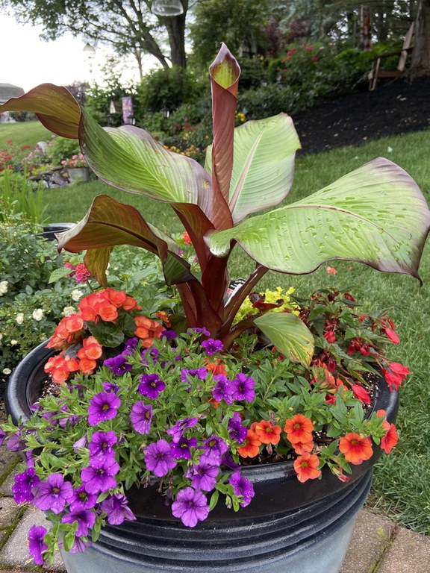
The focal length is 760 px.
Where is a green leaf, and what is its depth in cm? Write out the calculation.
Pixel: (222, 117)
Endpoints: (224, 44), (225, 202)
Size in pixels = √((225 - 224)² + (202 - 44)²) = 158 px
Real size ≈ 23.2 cm
Distance from the camera = focal length × real size / size in pixels = 760 × 23.2 / 158 = 111.6 cm
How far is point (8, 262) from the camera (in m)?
1.65
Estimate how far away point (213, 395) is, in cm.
107.1
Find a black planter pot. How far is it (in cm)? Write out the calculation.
Pixel: (224, 535)
Endpoints: (12, 415), (352, 529)
Size in pixels = √((352 - 12)² + (529 - 415)²) = 359 px
Real size ≈ 49.8 cm
Distance from the camera = focal length × real size / size in pixels = 760 × 49.8 / 359 = 105.4 cm
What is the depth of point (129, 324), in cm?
120.3
